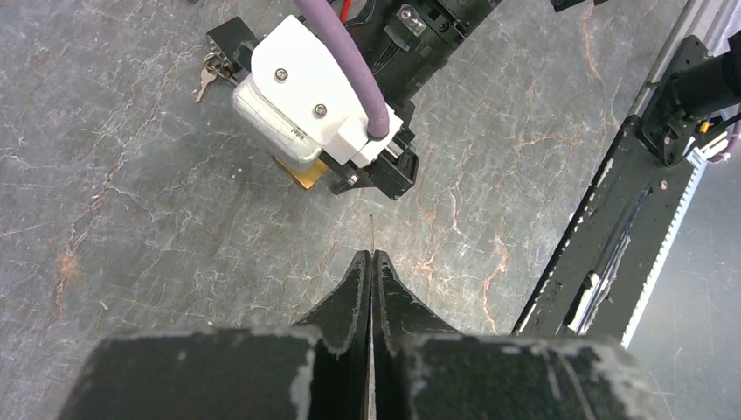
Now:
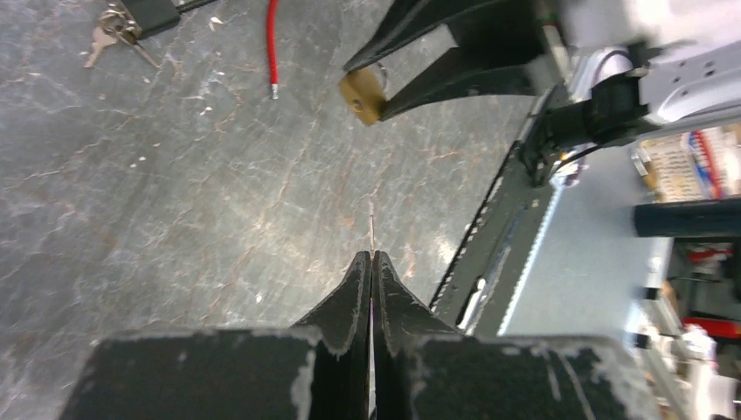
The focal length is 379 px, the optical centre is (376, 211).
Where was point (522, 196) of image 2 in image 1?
[645, 178]
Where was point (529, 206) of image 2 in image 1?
[656, 189]
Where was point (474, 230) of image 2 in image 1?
[579, 220]
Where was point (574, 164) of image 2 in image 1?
[721, 135]
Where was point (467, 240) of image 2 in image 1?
[571, 230]
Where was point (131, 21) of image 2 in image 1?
[225, 58]
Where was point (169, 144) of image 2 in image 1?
[260, 156]
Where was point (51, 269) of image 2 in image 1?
[178, 263]
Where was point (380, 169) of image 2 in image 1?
[461, 161]
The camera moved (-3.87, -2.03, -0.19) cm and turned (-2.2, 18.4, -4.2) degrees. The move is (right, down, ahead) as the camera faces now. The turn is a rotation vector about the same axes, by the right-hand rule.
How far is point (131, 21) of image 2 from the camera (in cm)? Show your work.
Same point in image 1: (225, 58)
Lens distortion: small
Corrected for the turn = (225, 58) rotated by (2.2, -18.4, 4.2) degrees = (68, -12)
Shift in x = 68 - 131 = -63 px
Pixels from centre = 68 - 376 = -308 px
Depth = (focal length · move right - pixels from centre · move ahead) / shift = (379 · (-3.87) - (-308) · (-0.19)) / (-63) = (-1466.73 - 58.52) / (-63) = -1525.25 / (-63) = 24.2 cm
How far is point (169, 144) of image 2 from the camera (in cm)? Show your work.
Same point in image 1: (260, 156)
Lens distortion: small
Corrected for the turn = (260, 156) rotated by (2.2, -18.4, 4.2) degrees = (111, 115)
Shift in x = 111 - 169 = -58 px
Pixels from centre = 111 - 376 = -265 px
Depth = (focal length · move right - pixels from centre · move ahead) / shift = (379 · (-3.87) - (-265) · (-0.19)) / (-58) = (-1466.73 - 50.35) / (-58) = -1517.08 / (-58) = 26.2 cm
